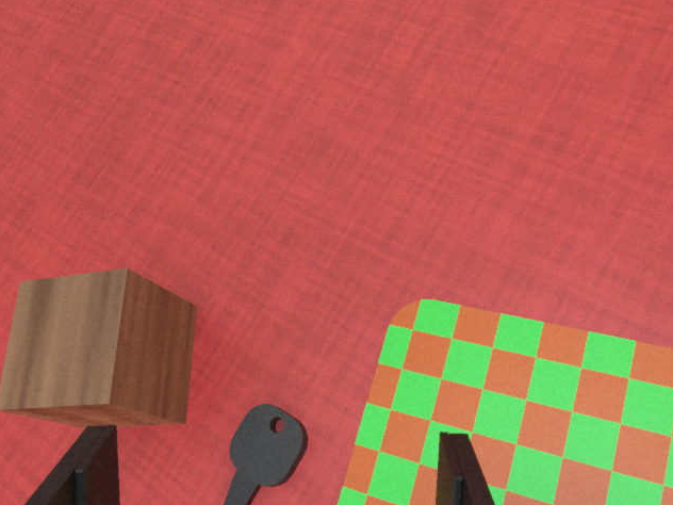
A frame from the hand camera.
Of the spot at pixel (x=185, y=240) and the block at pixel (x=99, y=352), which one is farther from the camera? That's the spot at pixel (x=185, y=240).
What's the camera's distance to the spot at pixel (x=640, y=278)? Estimated at 6.3 inches.
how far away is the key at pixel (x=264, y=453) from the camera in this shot 6.8 inches.
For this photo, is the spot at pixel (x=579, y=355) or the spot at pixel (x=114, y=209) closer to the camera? It looks like the spot at pixel (x=579, y=355) is nearer.
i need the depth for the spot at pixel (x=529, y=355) Looks like 6.4 inches.
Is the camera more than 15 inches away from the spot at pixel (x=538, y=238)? No
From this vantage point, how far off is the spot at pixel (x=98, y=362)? 6.4 inches.
